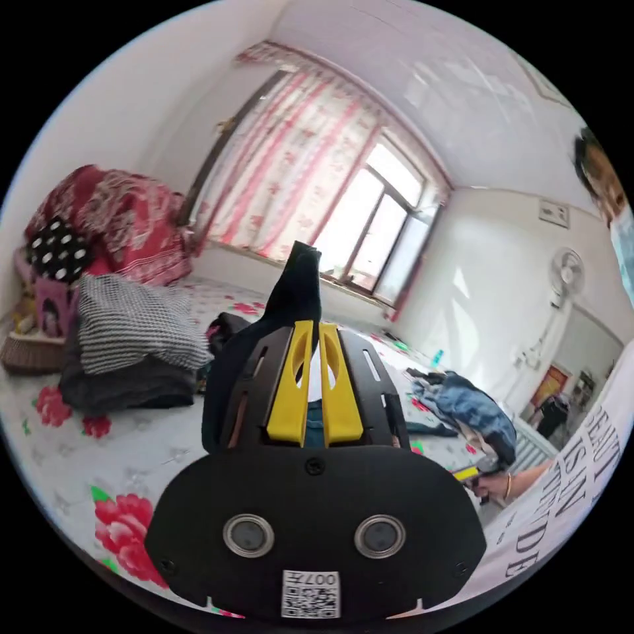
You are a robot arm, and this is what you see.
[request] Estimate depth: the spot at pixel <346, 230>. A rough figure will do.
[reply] Estimated at 189cm.
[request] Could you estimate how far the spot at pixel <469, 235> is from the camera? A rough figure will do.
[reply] I'd estimate 163cm.
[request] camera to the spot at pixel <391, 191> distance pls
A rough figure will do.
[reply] 187cm.
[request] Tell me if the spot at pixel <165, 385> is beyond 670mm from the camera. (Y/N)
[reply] N
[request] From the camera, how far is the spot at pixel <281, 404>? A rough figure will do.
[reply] The camera is 7cm from the spot at pixel <281, 404>.
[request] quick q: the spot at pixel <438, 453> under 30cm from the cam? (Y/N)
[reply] N
